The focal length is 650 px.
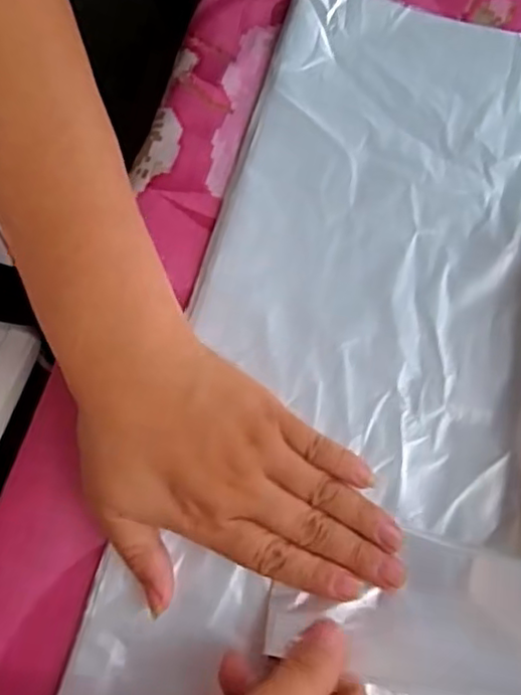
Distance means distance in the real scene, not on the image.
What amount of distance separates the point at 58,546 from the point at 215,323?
120 mm

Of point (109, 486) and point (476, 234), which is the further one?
point (476, 234)

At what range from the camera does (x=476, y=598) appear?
277 mm

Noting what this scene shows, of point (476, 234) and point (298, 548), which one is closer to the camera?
point (298, 548)

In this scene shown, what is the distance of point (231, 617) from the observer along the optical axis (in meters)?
0.304

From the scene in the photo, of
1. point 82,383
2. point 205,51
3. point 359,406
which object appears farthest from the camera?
point 205,51

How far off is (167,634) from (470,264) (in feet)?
0.715

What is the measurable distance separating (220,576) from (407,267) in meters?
0.168

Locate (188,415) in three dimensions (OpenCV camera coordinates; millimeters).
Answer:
(-29, 27, 282)

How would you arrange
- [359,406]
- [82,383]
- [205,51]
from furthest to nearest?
[205,51]
[359,406]
[82,383]

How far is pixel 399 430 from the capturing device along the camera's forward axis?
312 millimetres

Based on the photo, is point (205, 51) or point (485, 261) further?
point (205, 51)

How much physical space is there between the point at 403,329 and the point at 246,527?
0.385 ft

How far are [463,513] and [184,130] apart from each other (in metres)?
0.243

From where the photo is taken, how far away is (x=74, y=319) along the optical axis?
275 mm

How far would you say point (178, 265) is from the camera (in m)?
0.341

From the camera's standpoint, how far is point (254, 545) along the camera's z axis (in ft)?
0.953

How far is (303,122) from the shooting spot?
344mm

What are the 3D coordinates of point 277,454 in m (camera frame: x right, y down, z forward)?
(0.008, 0.044, 0.292)

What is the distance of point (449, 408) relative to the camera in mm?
311

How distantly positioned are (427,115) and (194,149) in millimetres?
131

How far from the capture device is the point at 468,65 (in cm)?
33.9

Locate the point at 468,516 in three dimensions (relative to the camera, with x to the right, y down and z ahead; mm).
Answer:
(94, 74, 300)
